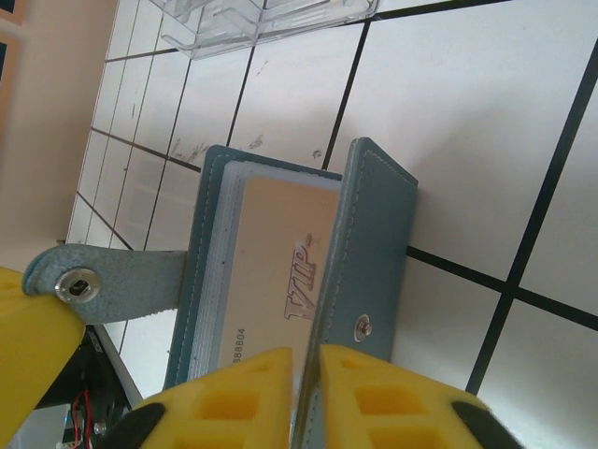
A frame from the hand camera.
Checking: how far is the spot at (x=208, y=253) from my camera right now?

Close to 13.3 centimeters.

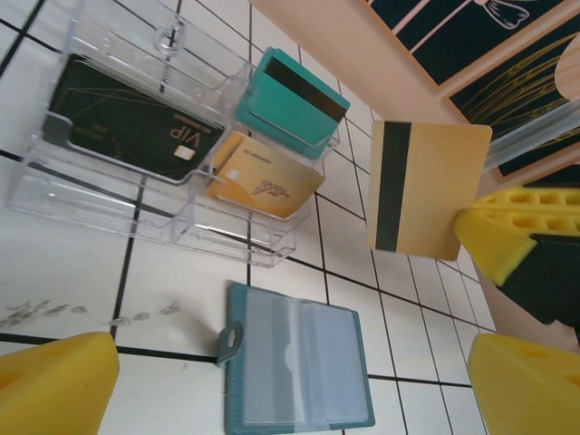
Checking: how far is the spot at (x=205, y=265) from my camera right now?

Close to 27.2 centimeters.

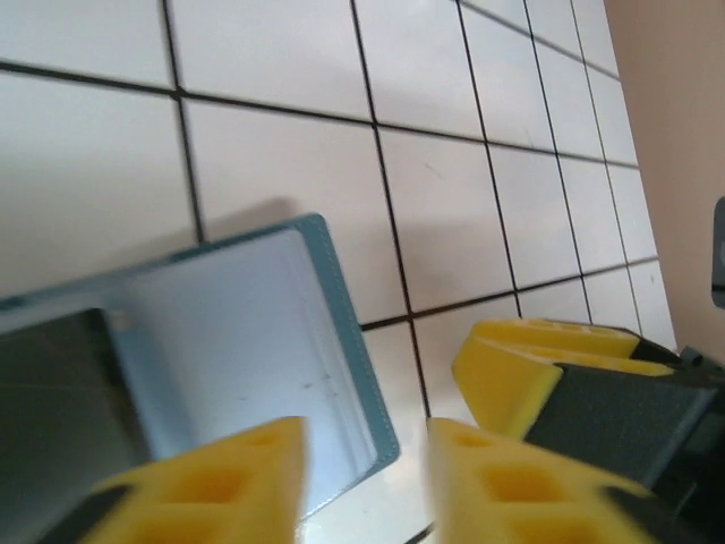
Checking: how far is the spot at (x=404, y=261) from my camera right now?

Close to 22.8 centimeters.

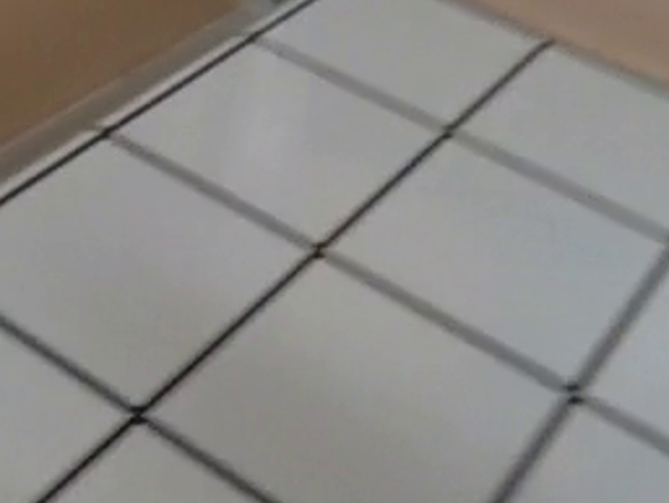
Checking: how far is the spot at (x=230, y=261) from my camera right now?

Close to 35.8 centimeters.

